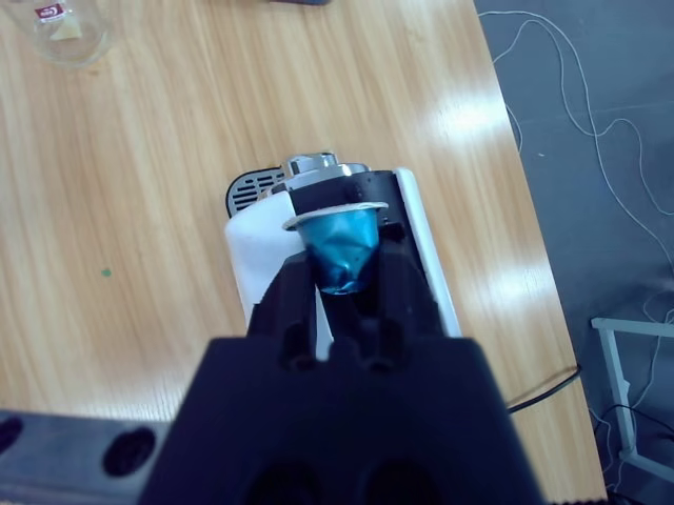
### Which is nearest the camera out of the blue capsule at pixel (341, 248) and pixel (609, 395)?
Should be the blue capsule at pixel (341, 248).

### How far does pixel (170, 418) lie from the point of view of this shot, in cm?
Approximately 29.0 centimetres.

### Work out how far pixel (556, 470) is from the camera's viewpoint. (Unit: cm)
Close to 42.8 centimetres.

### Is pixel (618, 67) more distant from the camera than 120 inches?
nope

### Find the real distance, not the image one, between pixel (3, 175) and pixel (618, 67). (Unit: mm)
2670 millimetres or so.

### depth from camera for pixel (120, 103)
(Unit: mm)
The depth is 295 millimetres.

